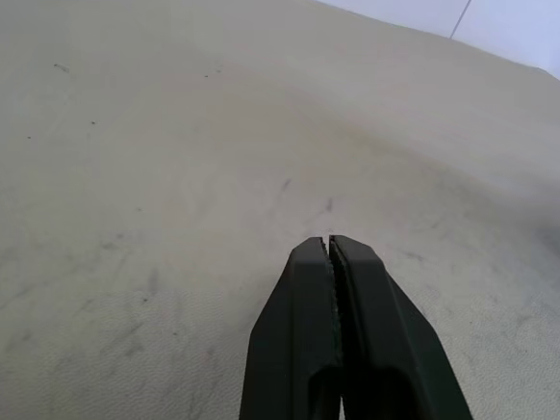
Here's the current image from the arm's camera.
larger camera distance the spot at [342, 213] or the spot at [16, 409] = the spot at [342, 213]
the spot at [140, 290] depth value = 106 mm
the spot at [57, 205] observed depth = 121 mm
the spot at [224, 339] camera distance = 102 mm
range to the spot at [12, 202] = 116 mm
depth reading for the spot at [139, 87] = 193 mm
